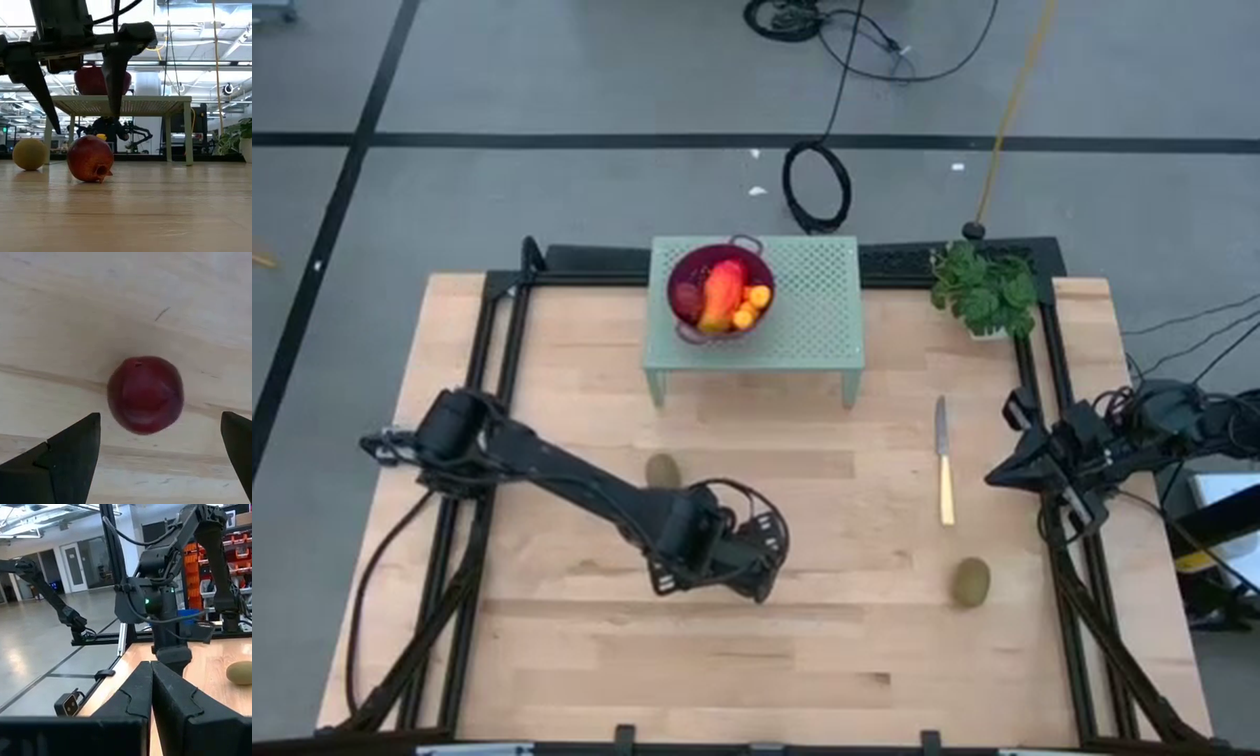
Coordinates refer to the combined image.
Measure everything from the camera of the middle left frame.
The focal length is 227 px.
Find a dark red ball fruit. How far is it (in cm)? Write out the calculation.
Pixel: (145, 394)
Opposite edges: (145, 356), (145, 434)
Size in the image = 434 − 356 = 78 px
True size ≈ 4.6 cm
Distance from the camera = focal length × true size ÷ size in the image = 227 × 4.6 ÷ 78 = 13.4 cm
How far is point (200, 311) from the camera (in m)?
0.16
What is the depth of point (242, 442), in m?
0.09
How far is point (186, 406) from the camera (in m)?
0.18
